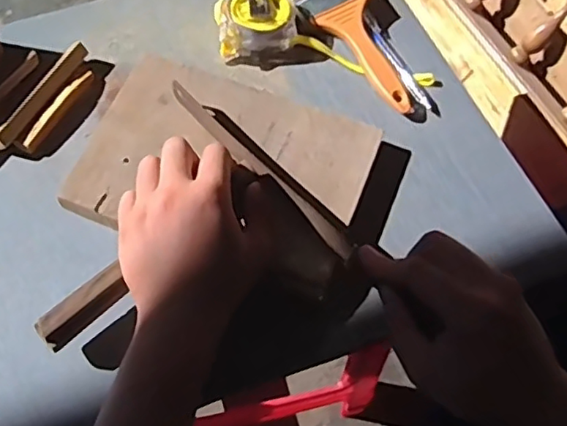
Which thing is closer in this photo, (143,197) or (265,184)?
(143,197)

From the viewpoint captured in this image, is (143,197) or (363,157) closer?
(143,197)

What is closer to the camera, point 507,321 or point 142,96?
point 507,321

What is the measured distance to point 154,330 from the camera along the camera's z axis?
1.161 ft

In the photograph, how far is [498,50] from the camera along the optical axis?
2.698 ft

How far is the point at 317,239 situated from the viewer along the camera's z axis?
0.43 metres

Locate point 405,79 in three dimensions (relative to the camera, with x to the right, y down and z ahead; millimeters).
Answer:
(104, -113, 537)

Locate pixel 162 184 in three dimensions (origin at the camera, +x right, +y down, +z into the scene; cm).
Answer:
(-8.2, -1.8, 38.0)

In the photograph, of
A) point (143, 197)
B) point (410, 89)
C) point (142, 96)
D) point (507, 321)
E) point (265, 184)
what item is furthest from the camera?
point (410, 89)

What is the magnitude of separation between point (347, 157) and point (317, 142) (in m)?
0.03

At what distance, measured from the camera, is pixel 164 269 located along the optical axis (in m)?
0.36

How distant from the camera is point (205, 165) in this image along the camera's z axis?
0.39m

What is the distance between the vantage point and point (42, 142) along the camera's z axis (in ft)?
1.56

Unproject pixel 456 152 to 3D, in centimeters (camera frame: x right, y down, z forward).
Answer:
(14.2, -4.7, 50.9)

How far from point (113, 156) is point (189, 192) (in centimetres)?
11.6

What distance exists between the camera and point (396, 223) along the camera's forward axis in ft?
1.55

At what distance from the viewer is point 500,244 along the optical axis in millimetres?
468

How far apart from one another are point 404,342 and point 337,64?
27.3 centimetres

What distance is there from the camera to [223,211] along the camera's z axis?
0.37 metres

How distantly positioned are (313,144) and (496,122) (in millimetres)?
427

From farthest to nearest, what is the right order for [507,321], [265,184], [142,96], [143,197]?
[142,96]
[265,184]
[143,197]
[507,321]

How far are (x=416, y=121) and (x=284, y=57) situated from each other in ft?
0.43

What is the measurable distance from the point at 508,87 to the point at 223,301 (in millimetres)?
584
